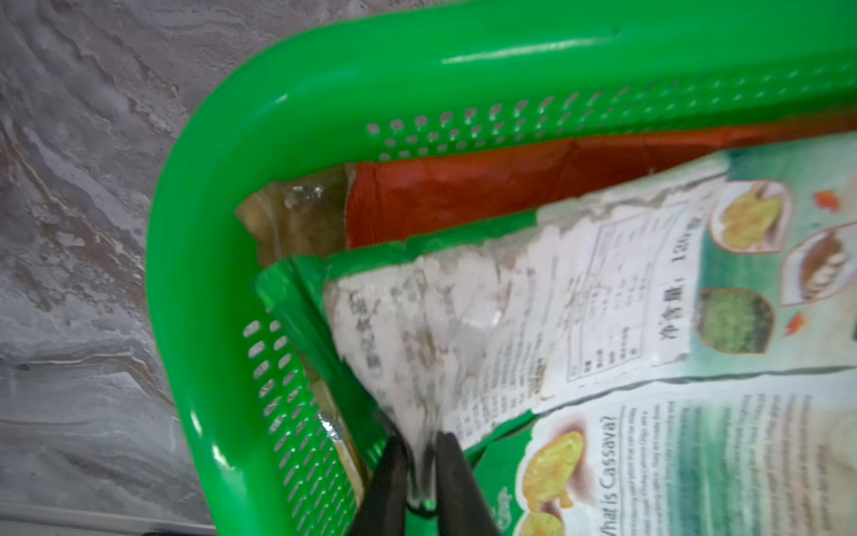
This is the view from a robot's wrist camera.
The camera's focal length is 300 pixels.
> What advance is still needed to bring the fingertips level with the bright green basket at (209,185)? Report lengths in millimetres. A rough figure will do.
approx. 17 millimetres
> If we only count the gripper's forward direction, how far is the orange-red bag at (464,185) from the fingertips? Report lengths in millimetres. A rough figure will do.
approx. 52 millimetres
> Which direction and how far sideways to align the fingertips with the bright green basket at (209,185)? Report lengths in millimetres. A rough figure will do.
55 millimetres left
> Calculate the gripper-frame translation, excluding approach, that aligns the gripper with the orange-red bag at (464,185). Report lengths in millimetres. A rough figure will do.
16 millimetres right and 65 millimetres up
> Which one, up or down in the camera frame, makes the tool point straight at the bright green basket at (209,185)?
up
